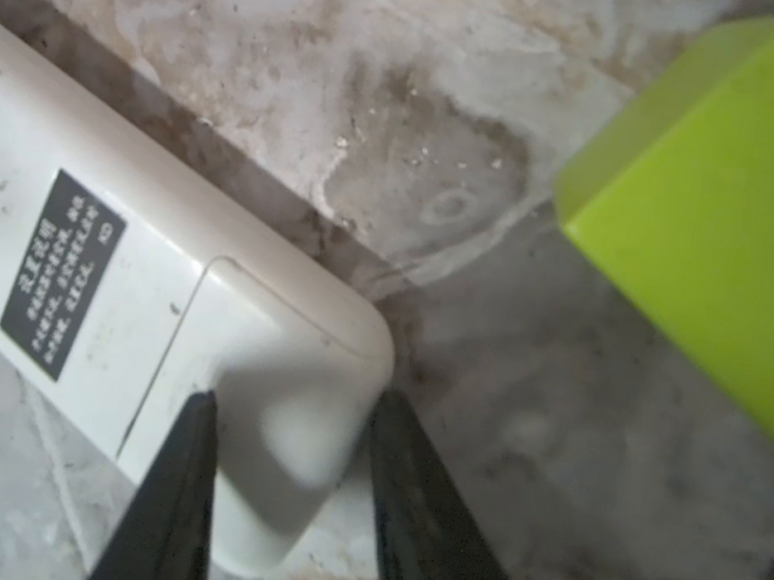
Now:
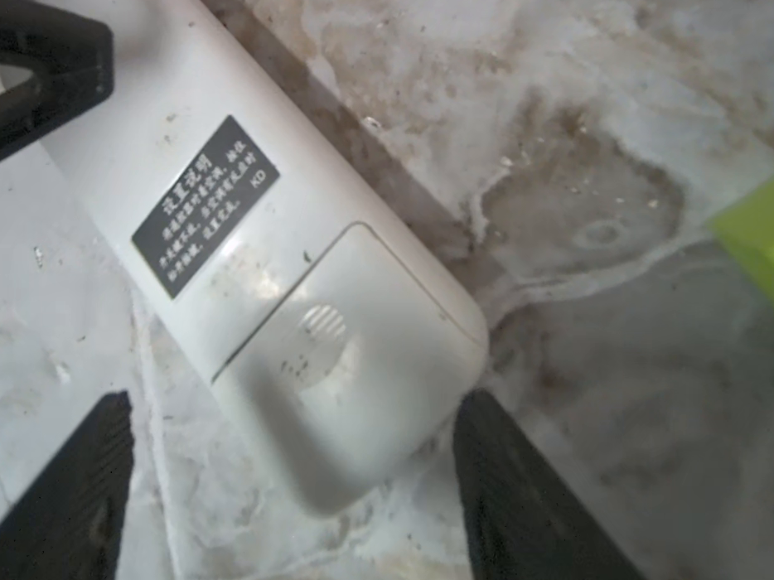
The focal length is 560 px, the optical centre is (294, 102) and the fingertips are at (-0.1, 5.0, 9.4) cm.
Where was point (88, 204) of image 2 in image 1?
out of view
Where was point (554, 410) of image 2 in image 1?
[430, 406]
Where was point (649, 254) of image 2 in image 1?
[500, 221]
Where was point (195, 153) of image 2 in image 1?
[37, 220]
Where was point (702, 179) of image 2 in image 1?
[544, 127]
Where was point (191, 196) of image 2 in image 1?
[44, 268]
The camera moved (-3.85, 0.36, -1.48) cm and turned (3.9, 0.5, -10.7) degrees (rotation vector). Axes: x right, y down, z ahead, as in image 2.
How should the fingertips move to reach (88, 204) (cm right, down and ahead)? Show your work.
In image 1: out of view, so can't triangulate
Depth ≈ 13.4 cm
Right of the camera = (x − centre x) × depth ÷ focal length = (88 − 294) × 13.4 ÷ 560 = -4.9 cm
Down from the camera = (y − centre y) × depth ÷ focal length = (204 − 102) × 13.4 ÷ 560 = 2.4 cm
Offset = (right, down, depth) − fingertips = (-4.9, 2.4, 13.4) − (-0.1, 5.0, 9.4) = (-4.8, -2.6, 4.0) cm
Between the fingers? no
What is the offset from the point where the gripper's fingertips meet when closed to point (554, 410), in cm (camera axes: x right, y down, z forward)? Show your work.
In image 1: (430, 406)
Lens distortion: small
With the camera's turn undone = (430, 406) rotated by (-3.9, -0.5, 10.7) degrees = (366, 477)
Shift in x = 366 − 554 = -188 px
Pixels from centre = 366 − 294 = 72 px
Depth = (focal length × move right − pixels from centre × move ahead) ÷ shift = (560 × (-3.85) − 72 × (-1.48)) ÷ (-188) = (-2156 − (-106.56)) ÷ (-188) = -2049.44 ÷ (-188) = 10.9 cm
Right of the camera ≈ 5.1 cm
Down from the camera ≈ 5.6 cm
Offset = (right, down, depth) − fingertips = (5.1, 5.6, 10.9) − (-0.1, 5.0, 9.4) = (5.2, 0.6, 1.5) cm
Between the fingers? no
